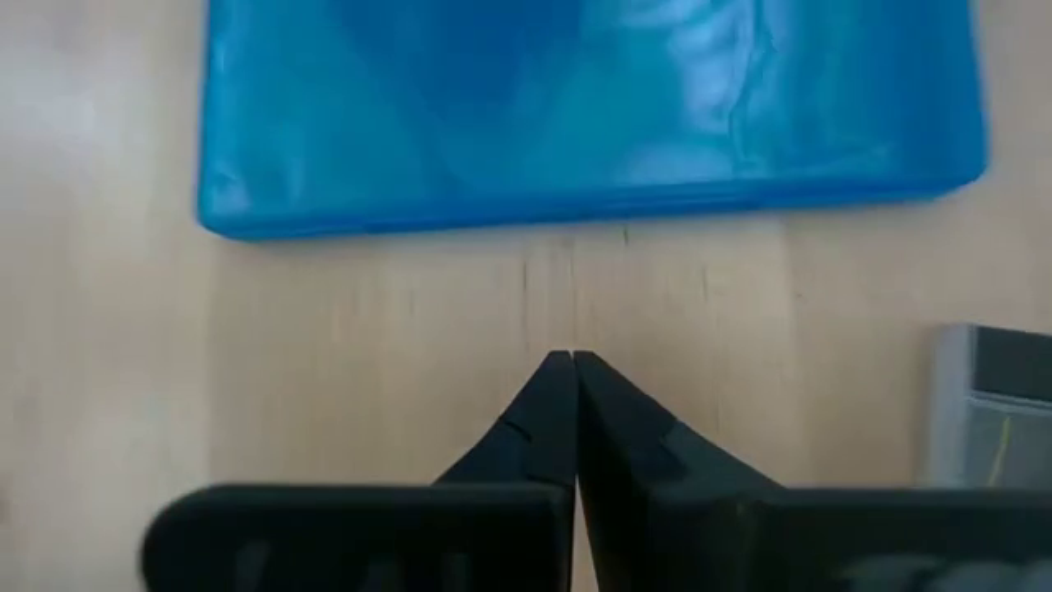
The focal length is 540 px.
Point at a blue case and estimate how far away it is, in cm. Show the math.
Position in the image: (411, 114)
Edge pixels: (203, 119), (982, 119)
Size in the image = 982 - 203 = 779 px
Real size ~ 17.4 cm
Depth = focal length * real size / size in the image = 540 * 17.4 / 779 = 12.1 cm
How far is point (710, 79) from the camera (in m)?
0.12
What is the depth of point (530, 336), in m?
0.12
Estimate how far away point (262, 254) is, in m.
0.13
